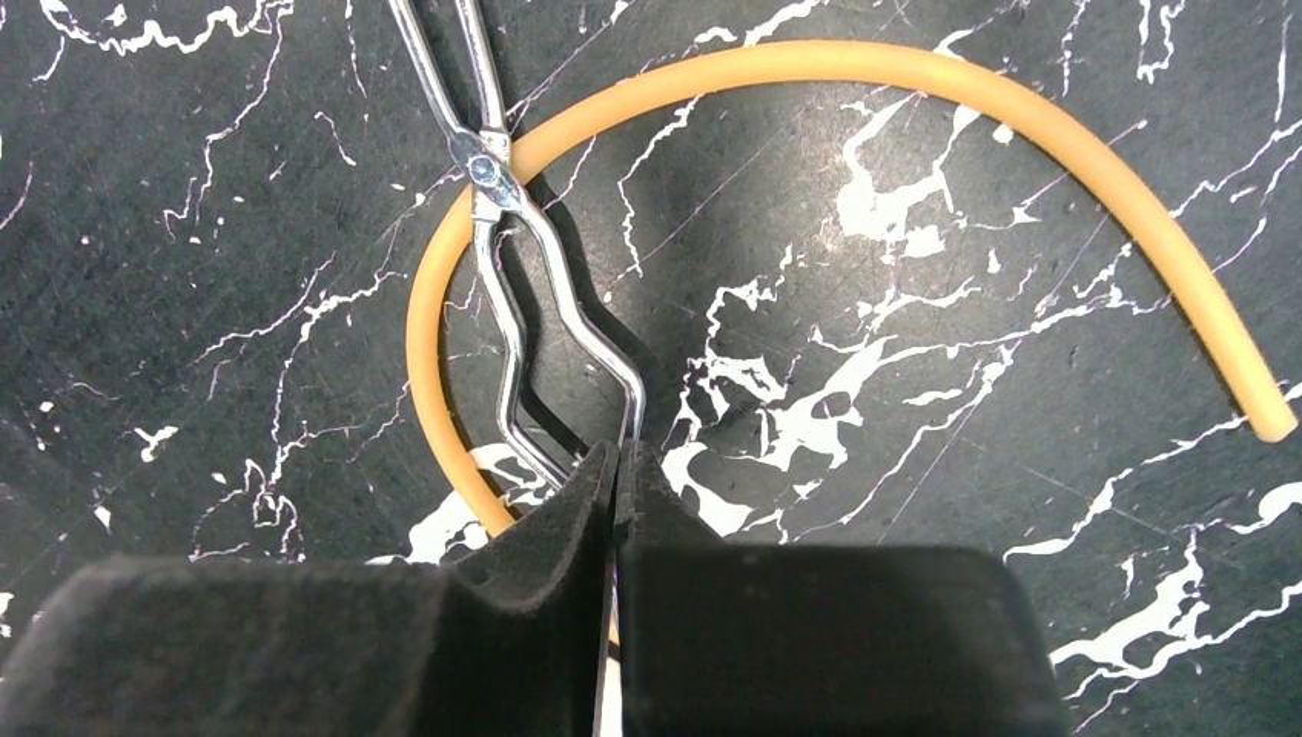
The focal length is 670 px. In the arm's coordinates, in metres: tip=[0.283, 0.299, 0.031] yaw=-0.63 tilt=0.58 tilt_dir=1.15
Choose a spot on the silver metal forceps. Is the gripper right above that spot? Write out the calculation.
Silver metal forceps: at (489, 169)
Spot straight below the gripper: (626, 431)
Offset right in the image ≈ -0.028 m
Offset up in the image ≈ 0.061 m
Image right, in the arm's axes = (cos(yaw), sin(yaw)) = (cos(-0.63), sin(-0.63)) = (0.808, -0.589)
Image up, in the arm's axes = (-sin(yaw), cos(yaw)) = (0.589, 0.808)
Move = offset right × image right + offset up × image up = -0.028 × (0.808, -0.589) + 0.061 × (0.589, 0.808) = (0.013, 0.066) m
Target = tip + move = (0.283, 0.299) + (0.013, 0.066) = (0.296, 0.365) m
Distance to move = √(0.013² + 0.066²) = 0.067 m
Lined up (within 0.02 m)? 0.067 ≥ 0.02, so no
